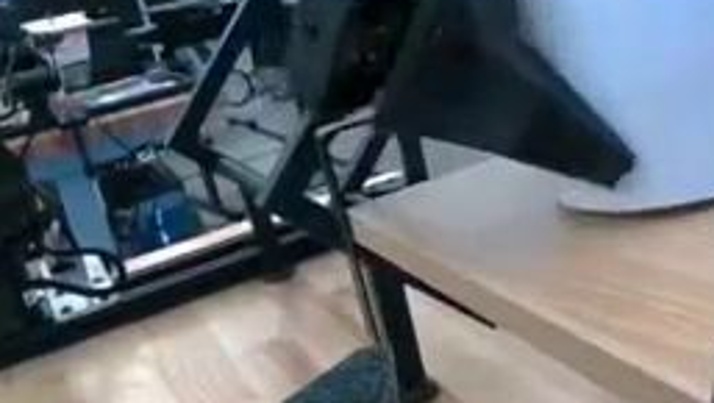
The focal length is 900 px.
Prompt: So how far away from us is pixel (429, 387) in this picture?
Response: approximately 49.6 cm

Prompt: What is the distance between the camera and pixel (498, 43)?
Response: approximately 27.2 cm

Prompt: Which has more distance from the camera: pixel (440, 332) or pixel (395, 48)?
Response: pixel (440, 332)

